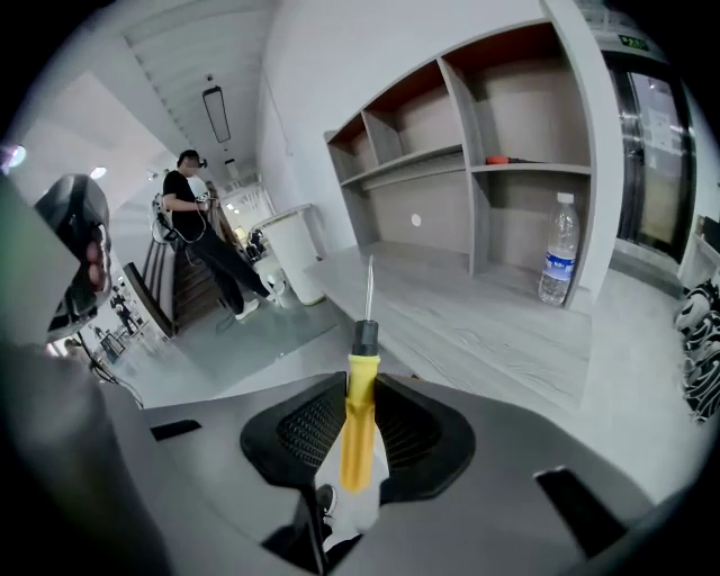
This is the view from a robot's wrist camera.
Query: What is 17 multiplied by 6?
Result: It's 102.
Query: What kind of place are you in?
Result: You are indoors, in a white-walled room with a built-in-looking shelf unit and a smooth floor.
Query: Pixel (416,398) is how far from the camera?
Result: 72 millimetres.
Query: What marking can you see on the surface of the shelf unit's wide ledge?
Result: It has a pale grey wood-grain pattern.
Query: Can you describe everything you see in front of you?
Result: Your gripper is holding a screwdriver with a yellow and black handle, pointing towards a grey shelf unit that holds a clear plastic bottle and a small red and black item. To the left, a person in dark clothes stands near a staircase and a large white container. On the right there is a dark-framed doorway with a green sign above it.
